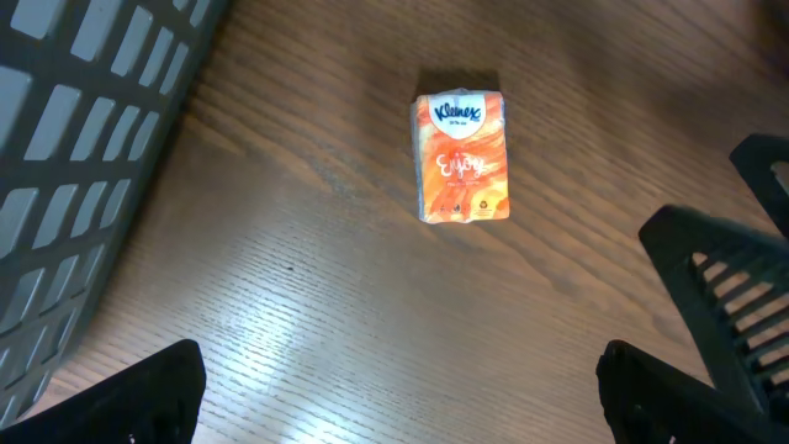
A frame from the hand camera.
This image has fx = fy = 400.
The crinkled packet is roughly 5.5cm across.
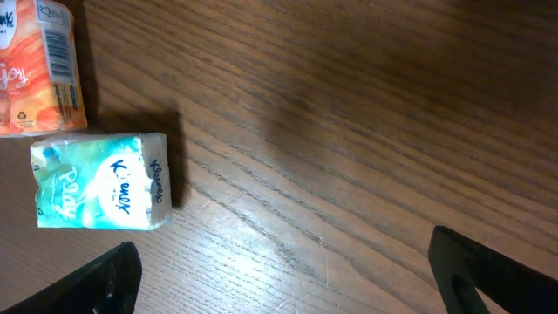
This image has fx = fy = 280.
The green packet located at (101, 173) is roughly 5.0cm across.
